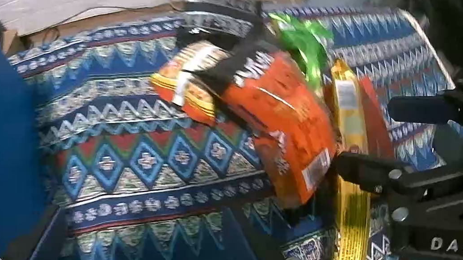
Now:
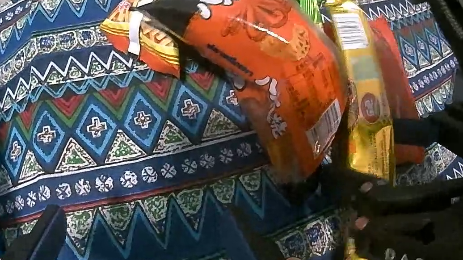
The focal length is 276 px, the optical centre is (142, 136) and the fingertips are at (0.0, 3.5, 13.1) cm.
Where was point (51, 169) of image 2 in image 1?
[110, 191]
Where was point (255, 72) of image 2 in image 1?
[269, 126]
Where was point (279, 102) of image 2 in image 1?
[285, 149]
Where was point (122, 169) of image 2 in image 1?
[166, 194]
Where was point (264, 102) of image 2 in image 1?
[273, 148]
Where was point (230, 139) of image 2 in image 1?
[248, 175]
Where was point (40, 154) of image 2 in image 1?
[102, 179]
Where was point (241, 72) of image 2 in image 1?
[259, 125]
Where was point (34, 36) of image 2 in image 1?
[91, 79]
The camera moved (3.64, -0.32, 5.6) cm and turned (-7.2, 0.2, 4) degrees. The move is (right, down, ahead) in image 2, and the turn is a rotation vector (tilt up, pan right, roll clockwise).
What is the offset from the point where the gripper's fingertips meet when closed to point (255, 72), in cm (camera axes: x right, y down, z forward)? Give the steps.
Match in image 1: (269, 126)
Lens distortion: too large to triangulate
Estimated depth ~ 13.8 cm
Right of the camera ~ 6.2 cm
Down from the camera ~ -3.5 cm
Offset = (right, down, depth) - fingertips = (6.2, -3.5, 13.8) - (0.0, 3.5, 13.1) = (6.2, -7.0, 0.7) cm
Would the fingertips close on that exact spot? no
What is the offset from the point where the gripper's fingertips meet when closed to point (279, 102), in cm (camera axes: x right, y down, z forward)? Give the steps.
Match in image 1: (285, 149)
Lens distortion: too large to triangulate
Estimated depth ~ 13.7 cm
Right of the camera ~ 7.5 cm
Down from the camera ~ -1.9 cm
Offset = (right, down, depth) - fingertips = (7.5, -1.9, 13.7) - (0.0, 3.5, 13.1) = (7.5, -5.4, 0.6) cm
Would the fingertips close on that exact spot? no
